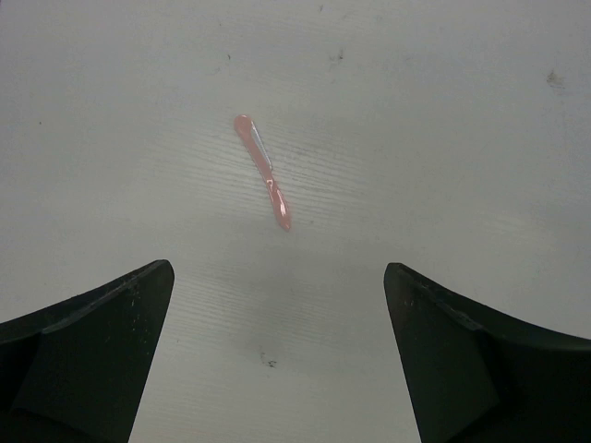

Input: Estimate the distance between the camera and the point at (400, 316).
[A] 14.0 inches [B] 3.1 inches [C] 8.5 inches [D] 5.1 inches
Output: [D]
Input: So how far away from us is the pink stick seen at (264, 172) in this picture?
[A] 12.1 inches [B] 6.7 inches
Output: [A]
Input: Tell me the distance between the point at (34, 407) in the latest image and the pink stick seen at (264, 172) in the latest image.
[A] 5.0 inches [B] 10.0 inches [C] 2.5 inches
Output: [B]
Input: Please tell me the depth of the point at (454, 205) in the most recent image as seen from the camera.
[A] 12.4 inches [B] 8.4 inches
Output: [A]
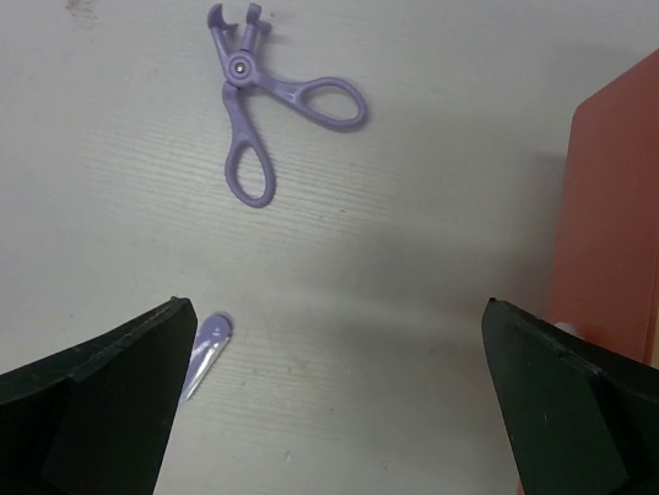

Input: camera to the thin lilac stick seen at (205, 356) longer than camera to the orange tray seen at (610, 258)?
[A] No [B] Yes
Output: [B]
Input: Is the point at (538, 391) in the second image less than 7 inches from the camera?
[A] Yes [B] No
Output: [A]
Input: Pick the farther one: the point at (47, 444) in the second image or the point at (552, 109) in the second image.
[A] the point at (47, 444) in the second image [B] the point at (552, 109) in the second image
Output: [B]
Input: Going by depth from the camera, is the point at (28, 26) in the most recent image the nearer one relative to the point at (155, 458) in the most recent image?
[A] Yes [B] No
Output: [B]
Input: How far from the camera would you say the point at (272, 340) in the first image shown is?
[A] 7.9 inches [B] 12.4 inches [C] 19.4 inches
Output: [B]
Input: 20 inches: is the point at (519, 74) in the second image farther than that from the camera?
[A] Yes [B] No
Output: [B]
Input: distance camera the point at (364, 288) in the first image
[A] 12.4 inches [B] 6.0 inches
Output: [A]
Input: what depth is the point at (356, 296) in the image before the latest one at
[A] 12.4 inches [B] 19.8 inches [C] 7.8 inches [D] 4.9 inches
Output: [A]
